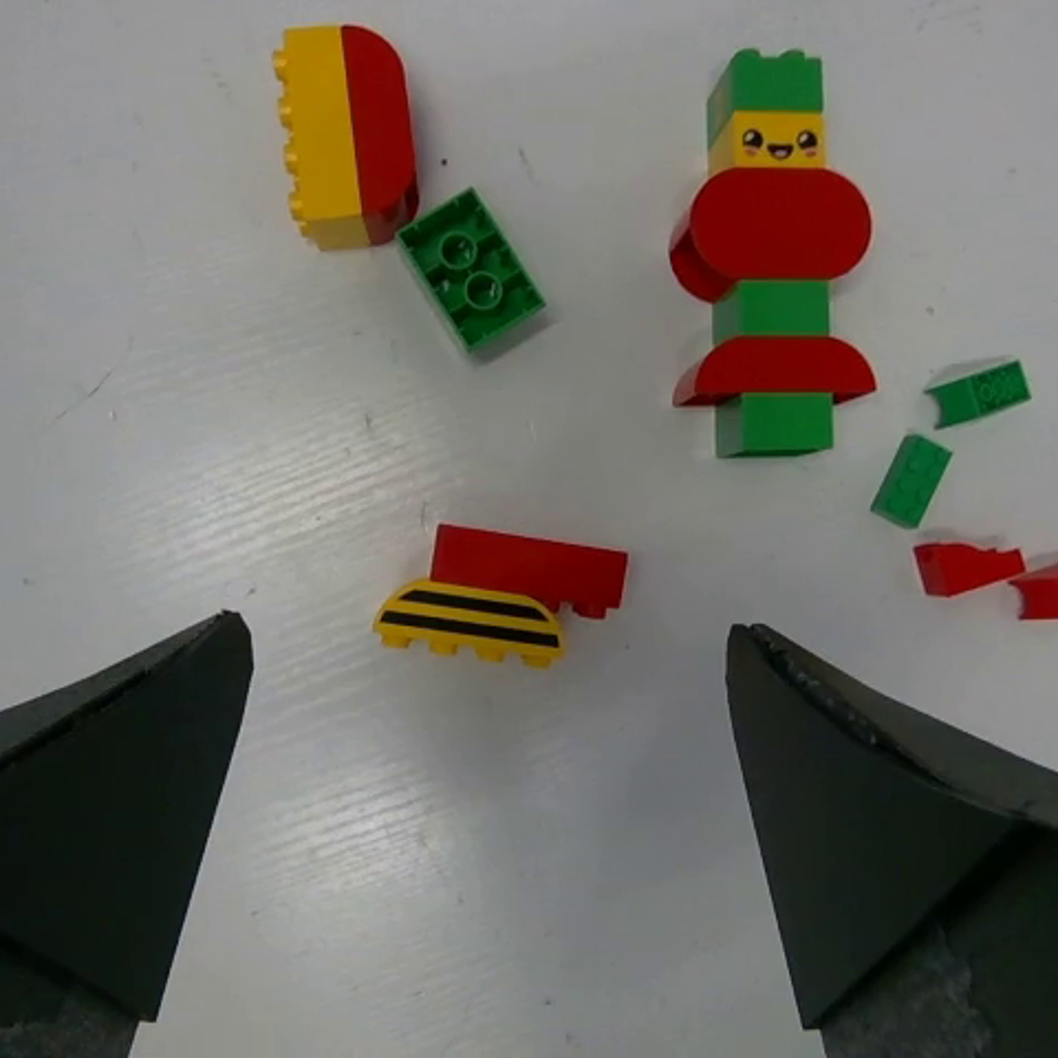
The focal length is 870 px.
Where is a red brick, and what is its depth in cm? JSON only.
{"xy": [527, 565], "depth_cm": 28.5}
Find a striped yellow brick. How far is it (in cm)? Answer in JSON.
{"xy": [468, 620], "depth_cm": 28.2}
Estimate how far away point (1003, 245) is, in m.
0.327
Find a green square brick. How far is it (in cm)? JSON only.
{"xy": [472, 270], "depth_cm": 29.5}
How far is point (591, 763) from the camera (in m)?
0.315
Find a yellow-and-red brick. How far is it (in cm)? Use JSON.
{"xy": [349, 133], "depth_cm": 28.0}
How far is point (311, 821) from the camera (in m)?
0.308
